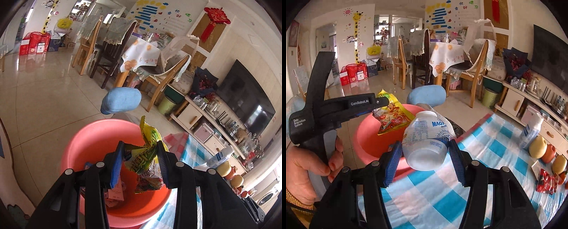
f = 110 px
> Could you estimate how far the checkered table located at 489,140 is from the camera?
approx. 11.8 inches
> Could you estimate how far the basin located at 365,139 is from the camera?
approx. 10.7 inches
> Could you estimate how far the spot at 480,148 is from the camera?
approx. 10.8 inches
> Could you estimate how far the spot at 410,72 is from the camera?
approx. 64.5 inches
> Could you estimate how far the spot at 439,64 is from the camera?
approx. 45.7 inches
